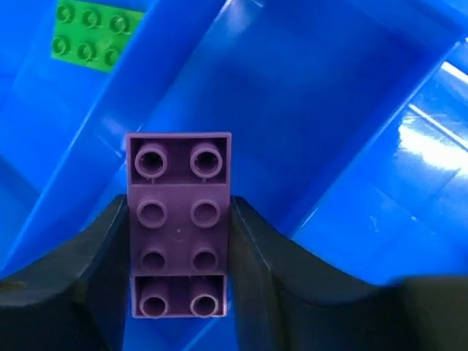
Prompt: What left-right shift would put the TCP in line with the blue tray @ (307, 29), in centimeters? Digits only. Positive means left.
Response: -5.5

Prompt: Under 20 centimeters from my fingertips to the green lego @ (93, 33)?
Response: Yes

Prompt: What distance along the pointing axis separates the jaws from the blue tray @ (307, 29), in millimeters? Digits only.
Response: 72

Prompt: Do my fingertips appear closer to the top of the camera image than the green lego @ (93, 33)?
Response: No

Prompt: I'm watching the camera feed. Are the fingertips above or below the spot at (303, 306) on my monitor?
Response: Above

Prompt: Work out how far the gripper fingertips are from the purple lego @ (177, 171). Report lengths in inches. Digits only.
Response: 0.7

